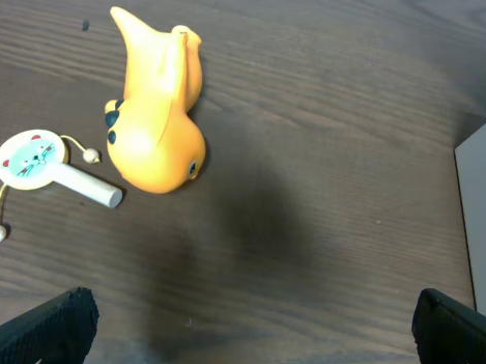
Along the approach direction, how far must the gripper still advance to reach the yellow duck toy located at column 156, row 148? around 13.3 cm
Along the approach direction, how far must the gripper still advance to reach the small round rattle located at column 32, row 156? around 16.8 cm
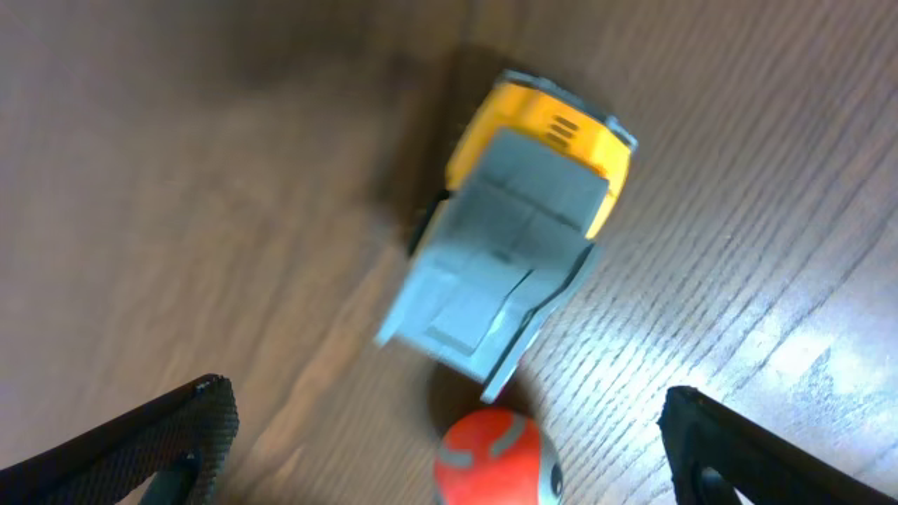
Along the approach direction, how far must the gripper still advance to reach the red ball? around 5.6 cm
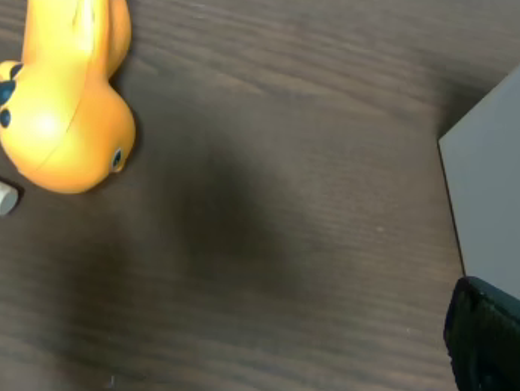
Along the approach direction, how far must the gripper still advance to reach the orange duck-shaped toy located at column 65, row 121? around 13.2 cm
